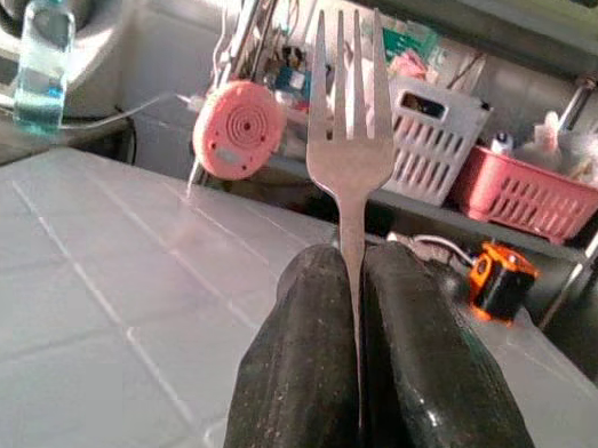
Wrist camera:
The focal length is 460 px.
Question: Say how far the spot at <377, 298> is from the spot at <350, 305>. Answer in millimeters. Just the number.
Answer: 5

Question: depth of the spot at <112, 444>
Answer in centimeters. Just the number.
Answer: 24.6

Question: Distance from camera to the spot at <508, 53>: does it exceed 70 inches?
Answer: no

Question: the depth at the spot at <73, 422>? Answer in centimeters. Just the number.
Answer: 25.1

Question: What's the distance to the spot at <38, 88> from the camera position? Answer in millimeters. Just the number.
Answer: 726

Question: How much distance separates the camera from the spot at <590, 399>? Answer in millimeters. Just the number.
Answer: 501

